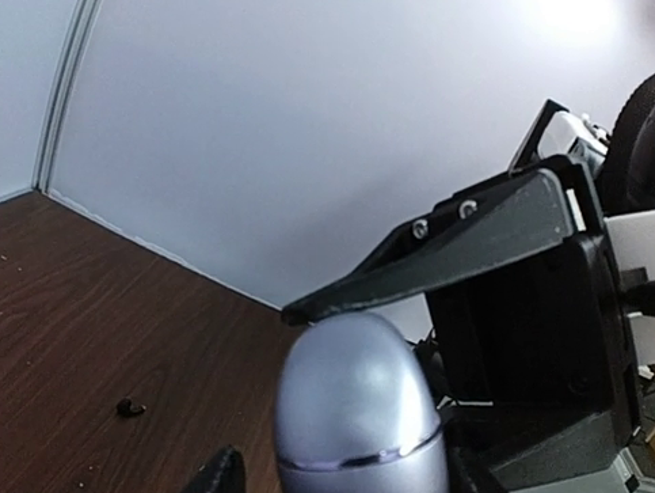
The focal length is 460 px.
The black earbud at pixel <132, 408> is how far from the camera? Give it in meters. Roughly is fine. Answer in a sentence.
Along the camera's viewing axis, the black earbud at pixel <132, 408> is 0.44 meters out.
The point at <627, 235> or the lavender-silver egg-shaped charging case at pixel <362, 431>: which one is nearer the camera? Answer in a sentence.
Between the point at <627, 235> and the lavender-silver egg-shaped charging case at pixel <362, 431>, the one more in the foreground is the lavender-silver egg-shaped charging case at pixel <362, 431>.
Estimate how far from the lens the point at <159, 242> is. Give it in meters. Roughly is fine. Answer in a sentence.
The point at <159, 242> is at a depth of 0.81 meters.
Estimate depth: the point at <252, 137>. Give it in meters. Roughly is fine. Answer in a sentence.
Looking through the camera, the point at <252, 137> is about 0.73 meters away.
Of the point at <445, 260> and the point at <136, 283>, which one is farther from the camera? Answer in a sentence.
Measured from the camera, the farther of the point at <136, 283> and the point at <445, 260> is the point at <136, 283>.
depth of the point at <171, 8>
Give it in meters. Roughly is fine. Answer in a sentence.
The image puts the point at <171, 8> at a depth of 0.68 meters.
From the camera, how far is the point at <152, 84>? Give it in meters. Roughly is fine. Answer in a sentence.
The point at <152, 84> has a depth from the camera of 0.72 meters.
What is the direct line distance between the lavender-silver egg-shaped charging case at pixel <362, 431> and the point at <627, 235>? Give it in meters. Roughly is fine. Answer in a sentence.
The distance from the lavender-silver egg-shaped charging case at pixel <362, 431> to the point at <627, 235> is 0.11 meters.
